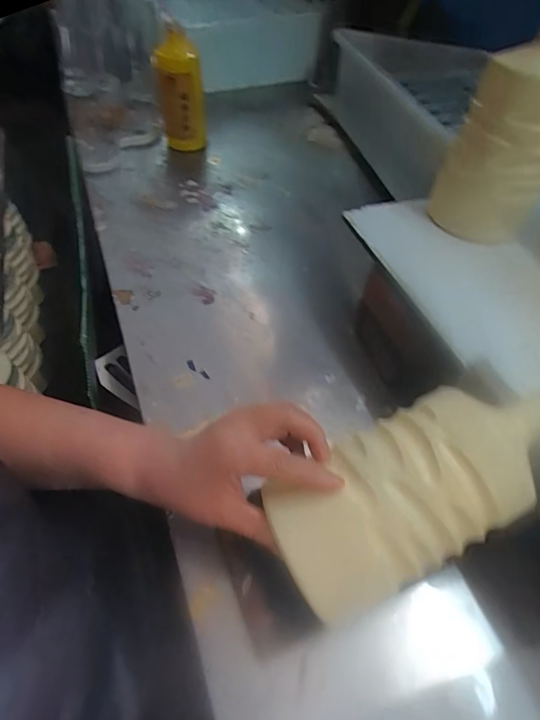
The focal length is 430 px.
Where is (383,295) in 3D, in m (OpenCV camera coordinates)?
(0.129, -0.073, 0.492)

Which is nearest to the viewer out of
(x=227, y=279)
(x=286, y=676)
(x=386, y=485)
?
(x=386, y=485)

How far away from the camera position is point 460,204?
0.516 metres

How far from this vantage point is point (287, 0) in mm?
709

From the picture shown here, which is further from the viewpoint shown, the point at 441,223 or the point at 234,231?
the point at 234,231

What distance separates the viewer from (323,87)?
82.9cm

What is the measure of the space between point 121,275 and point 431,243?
16.15 inches

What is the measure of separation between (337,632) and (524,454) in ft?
0.718

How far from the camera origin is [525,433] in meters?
0.308

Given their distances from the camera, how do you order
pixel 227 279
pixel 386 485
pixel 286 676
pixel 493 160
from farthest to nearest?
pixel 227 279 > pixel 493 160 > pixel 286 676 > pixel 386 485

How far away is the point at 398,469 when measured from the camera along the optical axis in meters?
0.301

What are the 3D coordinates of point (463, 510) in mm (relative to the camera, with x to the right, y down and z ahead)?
(131, 102, 294)

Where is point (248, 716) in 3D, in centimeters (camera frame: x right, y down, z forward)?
(-1.6, 27.2, 33.1)

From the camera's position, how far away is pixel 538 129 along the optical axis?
419 millimetres

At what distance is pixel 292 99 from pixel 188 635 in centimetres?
93.4

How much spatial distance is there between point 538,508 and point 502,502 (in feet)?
0.175

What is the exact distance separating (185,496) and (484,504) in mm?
208

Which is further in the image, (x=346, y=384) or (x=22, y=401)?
(x=346, y=384)

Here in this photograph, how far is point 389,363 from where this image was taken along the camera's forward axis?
1.627ft

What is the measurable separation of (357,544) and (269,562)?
13.4cm

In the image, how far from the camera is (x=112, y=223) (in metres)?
0.662

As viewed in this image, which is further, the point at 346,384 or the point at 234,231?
the point at 234,231

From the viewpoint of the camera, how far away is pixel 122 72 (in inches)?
34.70
